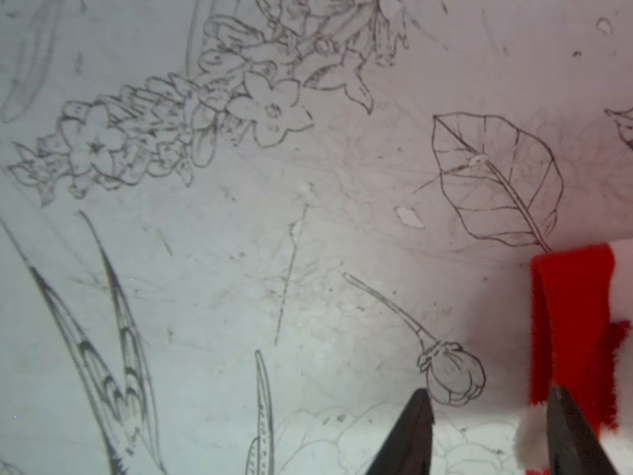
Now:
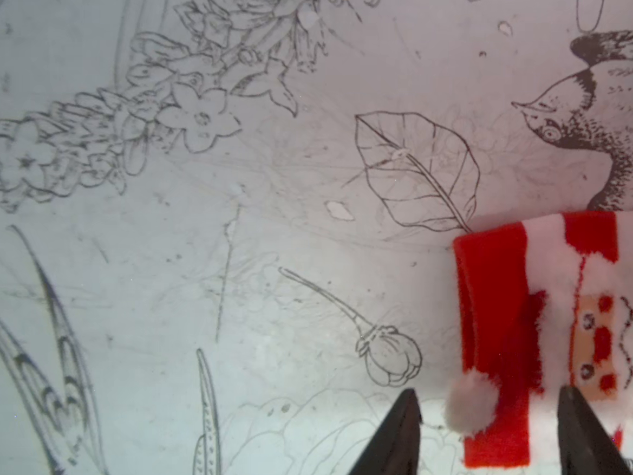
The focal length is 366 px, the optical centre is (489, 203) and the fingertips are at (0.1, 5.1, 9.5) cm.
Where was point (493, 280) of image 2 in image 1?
[572, 305]
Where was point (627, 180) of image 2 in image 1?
out of view
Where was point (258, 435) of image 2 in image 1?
[312, 442]
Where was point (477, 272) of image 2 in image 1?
[556, 294]
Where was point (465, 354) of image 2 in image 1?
[534, 380]
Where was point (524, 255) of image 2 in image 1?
[609, 280]
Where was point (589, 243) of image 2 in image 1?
out of view
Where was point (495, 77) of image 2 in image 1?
[589, 81]
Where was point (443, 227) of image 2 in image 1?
[518, 242]
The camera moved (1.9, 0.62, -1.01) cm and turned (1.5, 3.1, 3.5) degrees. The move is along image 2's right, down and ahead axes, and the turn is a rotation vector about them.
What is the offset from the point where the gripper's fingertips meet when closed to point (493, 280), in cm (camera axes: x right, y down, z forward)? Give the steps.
Same point in image 1: (572, 305)
Lens distortion: small
Without the rotation = (572, 305) rotated by (-1.5, -3.1, -3.5) degrees = (558, 310)
Shift in x = 558 - 493 = 65 px
Pixels from centre = 558 - 489 = 69 px
Depth = (focal length * move right - pixels from centre * move ahead) / shift = (366 * 1.9 - 69 * (-1.01)) / 65 = (695.4 - (-69.69)) / 65 = 765.09 / 65 = 11.8 cm
Right of the camera ~ 0.1 cm
Down from the camera ~ 2.3 cm
From the fingertips = (right, down, depth) - fingertips = (0.1, 2.3, 11.8) - (0.1, 5.1, 9.5) = (0.0, -2.8, 2.3) cm
Between the fingers? no
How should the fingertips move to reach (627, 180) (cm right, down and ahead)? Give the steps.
Same point in image 1: out of view, so can't triangulate
Depth by eye ~ 12.5 cm
Right of the camera = (x - centre x) * depth / focal length = (627 - 489) * 12.5 / 366 = 4.7 cm
Down from the camera = (y - centre y) * depth / focal length = (180 - 203) * 12.5 / 366 = -0.8 cm
From the fingertips = (right, down, depth) - fingertips = (4.7, -0.8, 12.5) - (0.1, 5.1, 9.5) = (4.6, -5.9, 3.0) cm
Between the fingers? no
